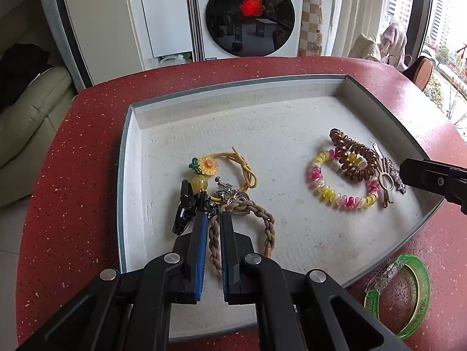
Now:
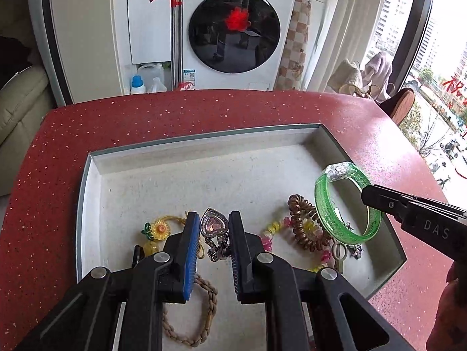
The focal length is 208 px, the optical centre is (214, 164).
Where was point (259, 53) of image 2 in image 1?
[276, 38]
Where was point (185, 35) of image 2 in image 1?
[203, 24]
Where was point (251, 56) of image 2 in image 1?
[269, 43]
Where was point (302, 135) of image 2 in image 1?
[332, 86]
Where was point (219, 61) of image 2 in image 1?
[238, 49]
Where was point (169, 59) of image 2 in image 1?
[189, 49]
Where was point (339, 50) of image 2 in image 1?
[353, 28]
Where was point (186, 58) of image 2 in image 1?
[207, 46]
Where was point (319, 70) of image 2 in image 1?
[337, 48]
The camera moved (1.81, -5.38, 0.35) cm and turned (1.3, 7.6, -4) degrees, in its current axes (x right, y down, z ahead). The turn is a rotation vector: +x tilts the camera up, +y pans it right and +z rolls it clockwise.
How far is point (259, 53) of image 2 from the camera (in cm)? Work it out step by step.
In image 1: (276, 38)
Lens distortion: too large to triangulate
Estimated depth ≈ 103.7 cm
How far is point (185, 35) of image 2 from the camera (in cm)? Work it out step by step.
In image 1: (203, 24)
Lens distortion: too large to triangulate
Estimated depth ≈ 89.7 cm
